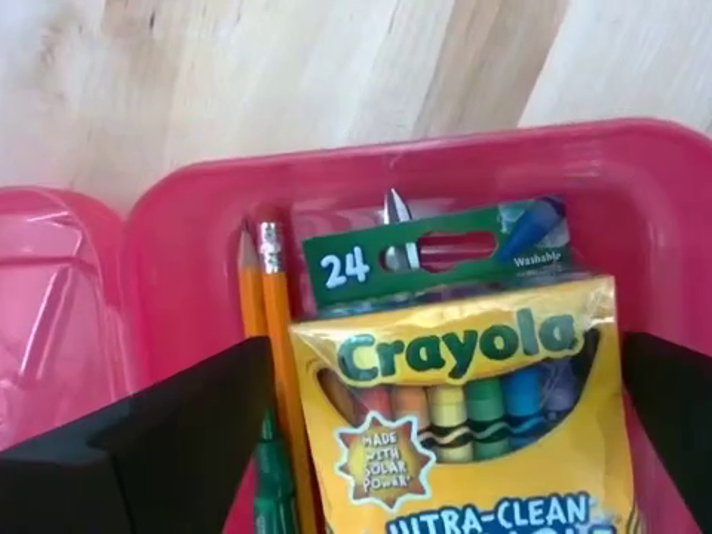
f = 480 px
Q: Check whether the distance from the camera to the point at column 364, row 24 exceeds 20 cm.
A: No.
